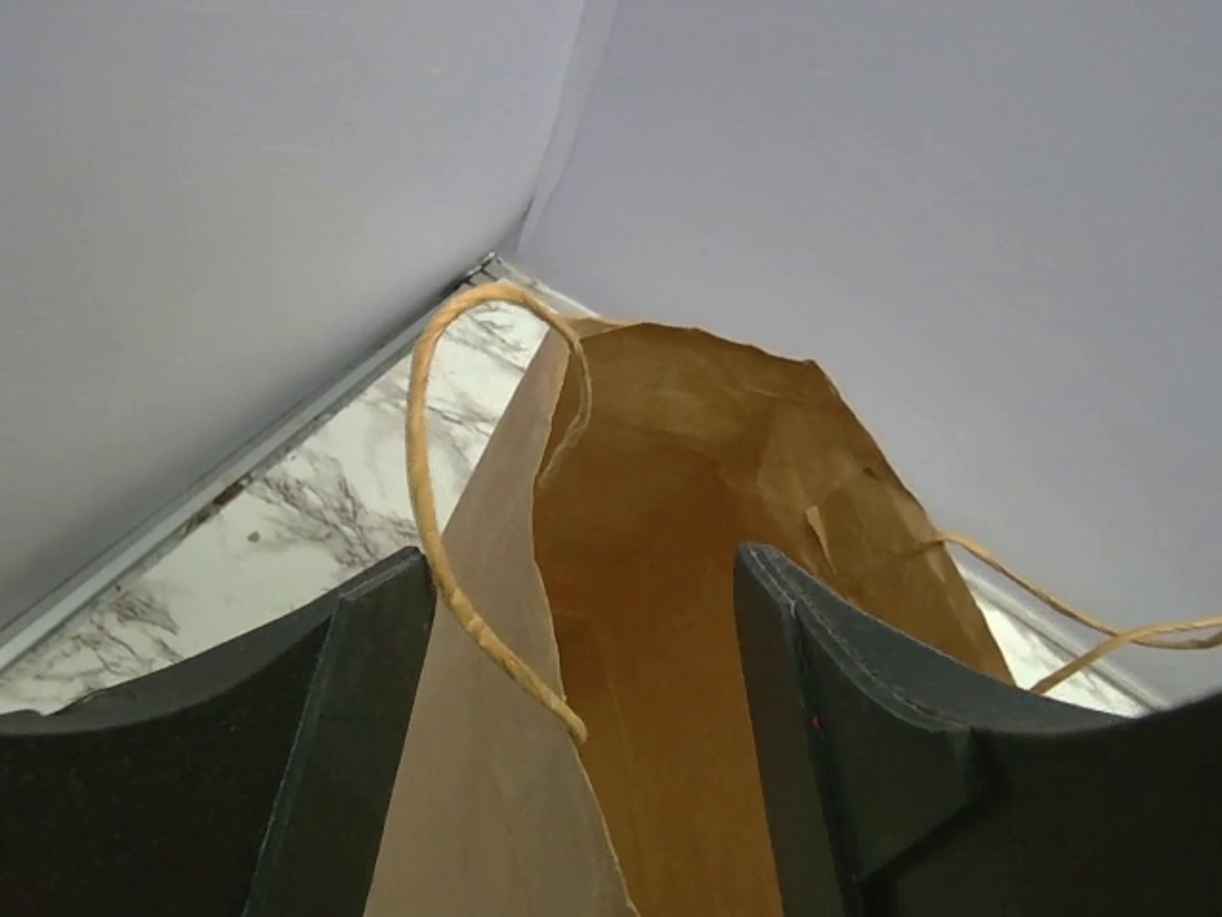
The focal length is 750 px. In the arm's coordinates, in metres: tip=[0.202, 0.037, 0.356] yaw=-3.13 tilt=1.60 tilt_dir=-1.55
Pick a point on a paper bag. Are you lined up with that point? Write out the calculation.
Paper bag: pixel (718, 444)
Going straight down, the gripper lands at: (336, 912)
Offset right in the image: about 0.103 m
Offset up in the image: about 0.156 m
Image right, in the arm's axes = (cos(yaw), sin(yaw)) = (cos(-3.13), sin(-3.13)) = (-1.000, -0.012)
Image up, in the arm's axes = (-sin(yaw), cos(yaw)) = (0.012, -1.000)
Move = offset right * image right + offset up * image up = 0.103 * (-1.000, -0.012) + 0.156 * (0.012, -1.000) = (-0.101, -0.157) m
Goal = tip + move = (0.202, 0.037) + (-0.101, -0.157) = (0.101, -0.120) m
Distance to move = sqrt((-0.101)^2 + (-0.157)^2) = 0.187 m
Lined up (within 0.02 m)? 0.187 >= 0.02, so no
